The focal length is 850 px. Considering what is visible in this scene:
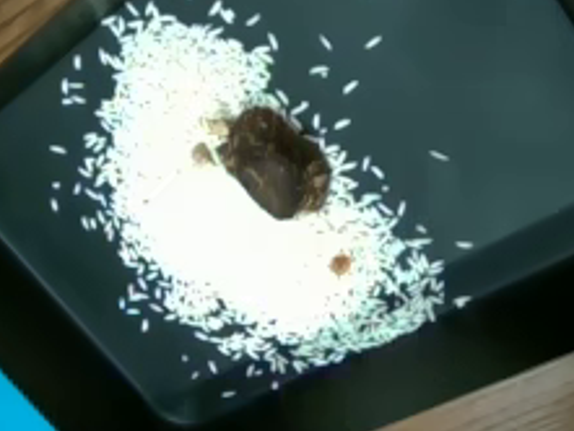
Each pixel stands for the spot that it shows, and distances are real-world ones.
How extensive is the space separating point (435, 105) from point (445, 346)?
97 mm

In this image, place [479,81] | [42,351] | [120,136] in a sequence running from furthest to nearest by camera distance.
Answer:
[42,351] → [120,136] → [479,81]

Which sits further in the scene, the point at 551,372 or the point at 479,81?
the point at 551,372

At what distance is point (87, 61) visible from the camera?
1.031ft

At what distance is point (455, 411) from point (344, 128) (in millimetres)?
136

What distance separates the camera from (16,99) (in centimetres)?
33.1

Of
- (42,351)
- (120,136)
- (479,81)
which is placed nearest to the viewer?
(479,81)

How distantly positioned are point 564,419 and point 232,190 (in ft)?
0.530

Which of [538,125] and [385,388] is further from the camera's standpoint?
[385,388]

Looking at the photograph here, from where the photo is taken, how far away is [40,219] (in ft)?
1.176

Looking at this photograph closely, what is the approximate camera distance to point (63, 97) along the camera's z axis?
325 millimetres

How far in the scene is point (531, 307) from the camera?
1.016 ft

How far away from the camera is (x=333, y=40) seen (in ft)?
0.935

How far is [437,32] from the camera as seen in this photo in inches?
10.84

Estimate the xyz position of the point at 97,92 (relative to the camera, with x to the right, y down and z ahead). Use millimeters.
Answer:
(-73, -47, 319)

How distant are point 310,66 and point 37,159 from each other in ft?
0.411

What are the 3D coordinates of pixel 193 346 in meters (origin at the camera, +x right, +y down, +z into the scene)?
(-0.041, 0.057, 0.373)

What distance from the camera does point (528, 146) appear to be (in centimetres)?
28.7

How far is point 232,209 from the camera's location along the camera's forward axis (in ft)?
1.081

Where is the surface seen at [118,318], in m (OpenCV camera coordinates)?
(-0.075, 0.045, 0.376)

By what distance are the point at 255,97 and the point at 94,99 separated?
0.214 ft

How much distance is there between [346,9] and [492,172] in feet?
0.250
